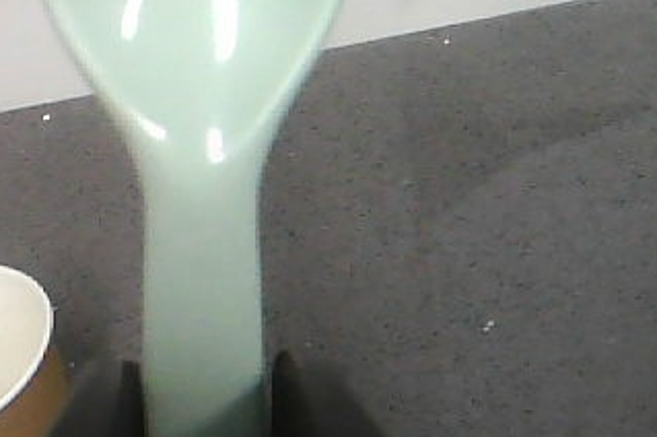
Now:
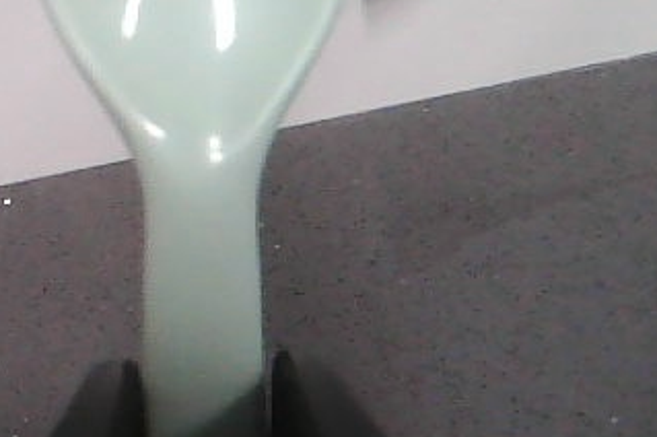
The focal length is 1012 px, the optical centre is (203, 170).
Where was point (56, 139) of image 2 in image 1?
hidden
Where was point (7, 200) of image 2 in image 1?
[46, 117]
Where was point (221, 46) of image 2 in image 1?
moved
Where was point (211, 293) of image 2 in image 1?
moved
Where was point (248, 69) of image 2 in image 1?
moved
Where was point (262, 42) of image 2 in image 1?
moved
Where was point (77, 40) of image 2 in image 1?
moved
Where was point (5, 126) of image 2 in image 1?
[45, 48]
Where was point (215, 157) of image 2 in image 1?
moved
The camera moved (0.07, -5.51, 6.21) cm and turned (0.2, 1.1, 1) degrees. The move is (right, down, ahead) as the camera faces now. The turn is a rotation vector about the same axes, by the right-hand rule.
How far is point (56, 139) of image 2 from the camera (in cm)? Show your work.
In image 1: hidden, so can't triangulate
Depth ≈ 67.8 cm
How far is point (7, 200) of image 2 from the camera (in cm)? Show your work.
In image 1: (46, 117)
Lens distortion: small
With the camera's turn undone = (46, 117) rotated by (-0.2, -1.1, -1) degrees = (25, 123)
Shift in y = 123 - 200 = -77 px
Pixels from centre = 123 - 170 = -47 px
Depth = (focal length × move down - pixels from centre × move ahead) / shift = (1012 × (-5.51) - (-47) × 6.21) / (-77) = (-5576.12 - (-291.87)) / (-77) = -5284.25 / (-77) = 68.6 cm
